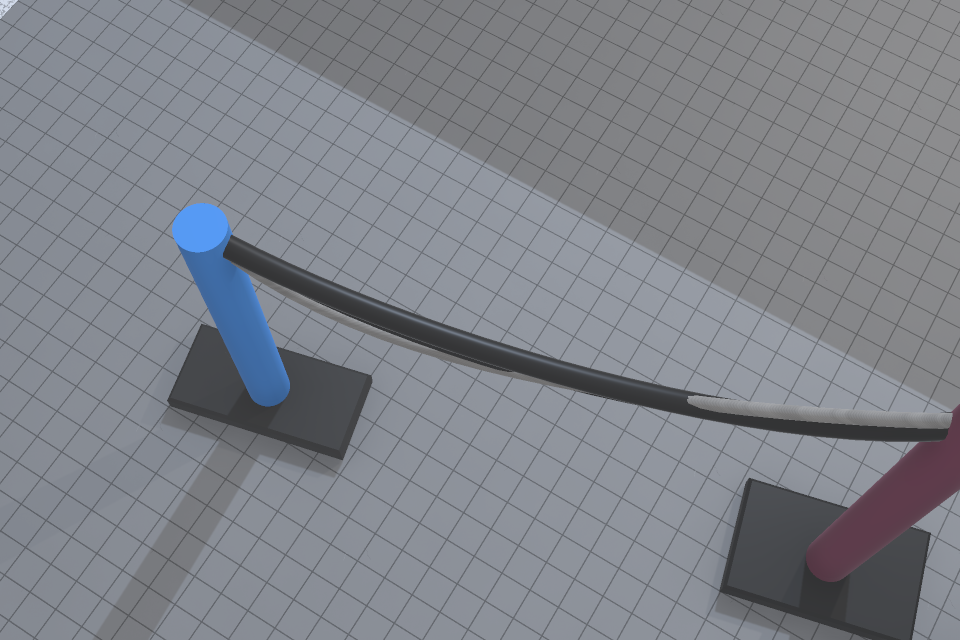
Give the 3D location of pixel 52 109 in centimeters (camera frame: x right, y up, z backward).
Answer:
(-30.4, 15.0, -88.7)

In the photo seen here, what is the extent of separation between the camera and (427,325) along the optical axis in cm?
61.2

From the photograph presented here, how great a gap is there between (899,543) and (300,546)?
1.190 ft

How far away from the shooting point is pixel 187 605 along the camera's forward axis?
0.749m

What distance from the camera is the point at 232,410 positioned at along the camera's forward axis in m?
0.782

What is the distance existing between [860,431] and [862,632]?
0.232 metres

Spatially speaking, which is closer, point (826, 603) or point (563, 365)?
point (563, 365)

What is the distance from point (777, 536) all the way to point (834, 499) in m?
0.052

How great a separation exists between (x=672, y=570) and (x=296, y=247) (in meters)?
0.326

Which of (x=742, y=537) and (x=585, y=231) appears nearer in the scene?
(x=742, y=537)

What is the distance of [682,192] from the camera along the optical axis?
2.830 ft

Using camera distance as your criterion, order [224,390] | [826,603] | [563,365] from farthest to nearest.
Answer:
[224,390] → [826,603] → [563,365]

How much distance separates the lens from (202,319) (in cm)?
82.3

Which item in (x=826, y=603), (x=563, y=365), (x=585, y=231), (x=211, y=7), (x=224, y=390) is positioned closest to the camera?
(x=563, y=365)

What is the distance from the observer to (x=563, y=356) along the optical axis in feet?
2.669

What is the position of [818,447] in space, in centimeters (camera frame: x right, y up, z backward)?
(21.4, -8.1, -79.0)

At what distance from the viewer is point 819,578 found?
74.1cm

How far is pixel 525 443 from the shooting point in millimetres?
790

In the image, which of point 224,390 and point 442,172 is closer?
point 224,390

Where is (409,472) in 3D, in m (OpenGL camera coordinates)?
(-0.044, -0.096, -0.782)

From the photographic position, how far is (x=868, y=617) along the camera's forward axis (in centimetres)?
73.3

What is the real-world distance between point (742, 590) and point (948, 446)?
0.797 ft

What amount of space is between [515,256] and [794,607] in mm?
288
